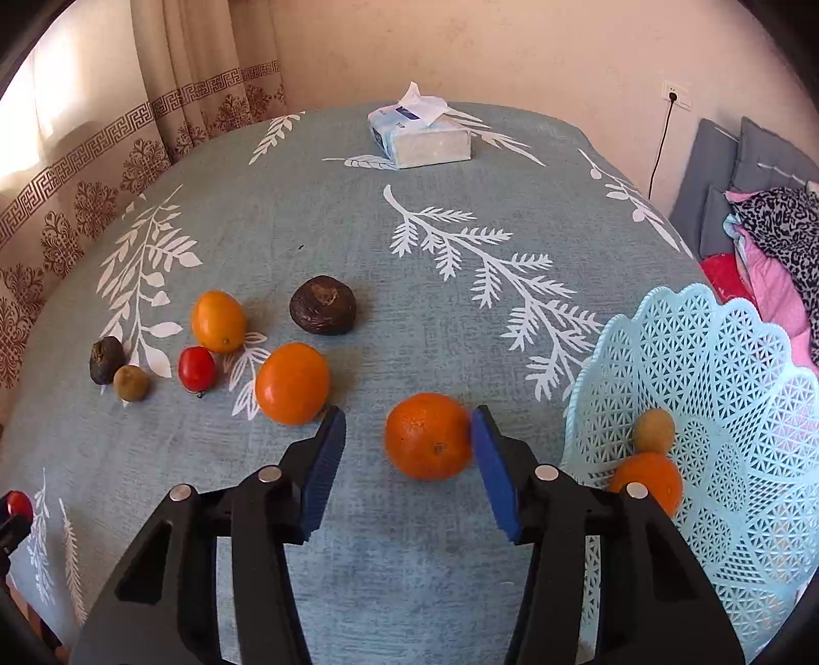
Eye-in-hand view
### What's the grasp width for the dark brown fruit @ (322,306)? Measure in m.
I'd put it at 0.040 m.

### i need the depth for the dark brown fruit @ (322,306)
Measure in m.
The dark brown fruit @ (322,306) sits about 0.177 m away.

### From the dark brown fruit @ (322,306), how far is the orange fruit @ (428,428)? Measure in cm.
About 9.7 cm, straight-line.

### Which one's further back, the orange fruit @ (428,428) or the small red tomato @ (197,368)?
The small red tomato, I'd say.

